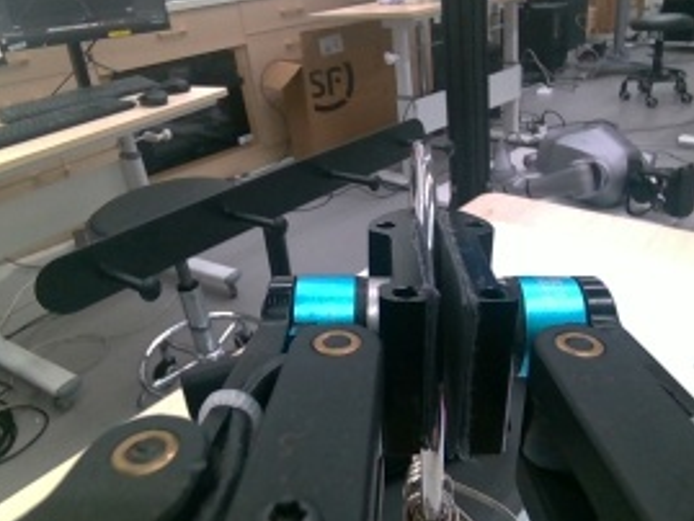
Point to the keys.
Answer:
[429,511]

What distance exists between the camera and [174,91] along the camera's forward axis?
5.247ft

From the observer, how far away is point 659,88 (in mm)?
3236

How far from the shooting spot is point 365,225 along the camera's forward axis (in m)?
2.180

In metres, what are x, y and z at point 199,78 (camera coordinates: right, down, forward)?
(-0.667, -0.830, 2.574)

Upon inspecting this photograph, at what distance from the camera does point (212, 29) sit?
100.21 inches

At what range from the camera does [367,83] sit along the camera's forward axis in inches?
104.70

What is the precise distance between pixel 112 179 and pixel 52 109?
14.12 inches

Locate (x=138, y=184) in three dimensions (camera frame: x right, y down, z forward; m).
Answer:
(-0.676, -0.248, 1.851)

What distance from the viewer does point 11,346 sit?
5.345 feet

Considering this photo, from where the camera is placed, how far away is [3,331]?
1848mm

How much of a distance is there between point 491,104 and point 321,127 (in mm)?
788

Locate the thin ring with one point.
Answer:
[424,197]

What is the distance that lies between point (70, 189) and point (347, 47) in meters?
1.376

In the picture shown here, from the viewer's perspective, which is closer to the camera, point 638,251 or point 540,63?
point 638,251

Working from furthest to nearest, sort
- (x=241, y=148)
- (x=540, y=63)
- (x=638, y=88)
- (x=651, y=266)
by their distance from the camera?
1. (x=540, y=63)
2. (x=638, y=88)
3. (x=241, y=148)
4. (x=651, y=266)

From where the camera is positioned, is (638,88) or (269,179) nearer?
(269,179)

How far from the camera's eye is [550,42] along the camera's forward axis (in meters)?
3.613

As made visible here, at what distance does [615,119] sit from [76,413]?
2755mm
